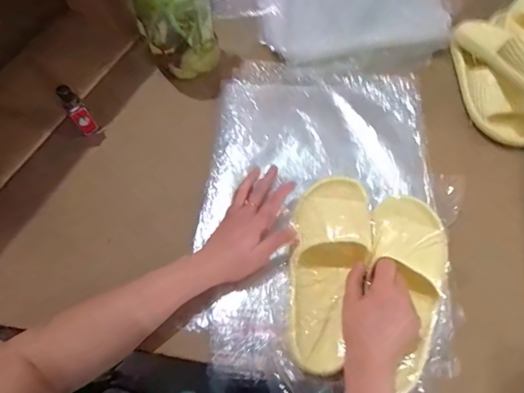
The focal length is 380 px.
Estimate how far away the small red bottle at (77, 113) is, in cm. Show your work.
Edges: (59, 85), (92, 133)
Physical span across the line of sight: about 8.4 cm
Apparent span = sqrt((92 - 59)^2 + (133 - 85)^2) = 58 px
Distance = focal length * physical span / apparent span = 380 * 8.4 / 58 = 55.0 cm
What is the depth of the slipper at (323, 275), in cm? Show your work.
Edges: (335, 176), (322, 375)
Physical span across the line of sight: about 25.0 cm
Apparent span = sqrt((335 - 322)^2 + (375 - 176)^2) = 199 px
Distance = focal length * physical span / apparent span = 380 * 25.0 / 199 = 47.7 cm
